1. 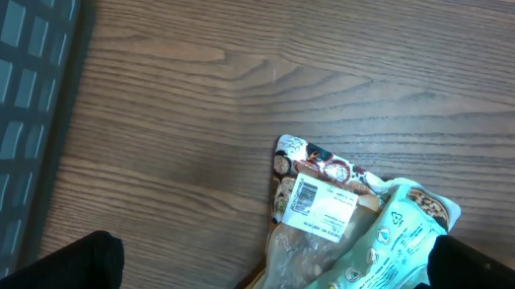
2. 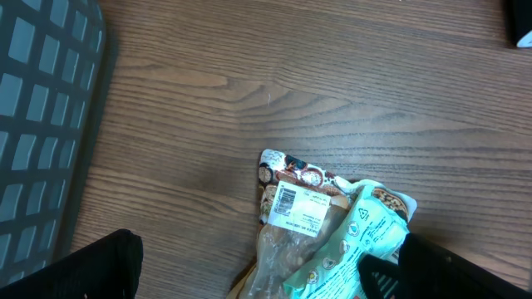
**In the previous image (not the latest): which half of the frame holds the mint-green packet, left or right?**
right

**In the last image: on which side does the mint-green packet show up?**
right

